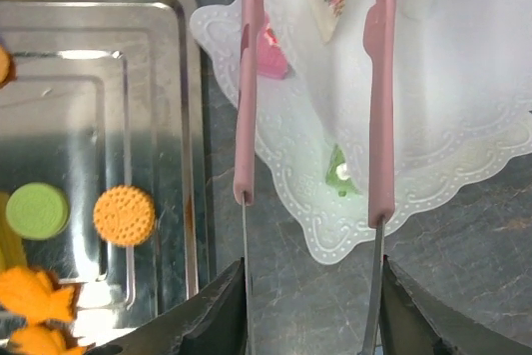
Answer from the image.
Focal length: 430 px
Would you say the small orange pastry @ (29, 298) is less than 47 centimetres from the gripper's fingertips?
yes

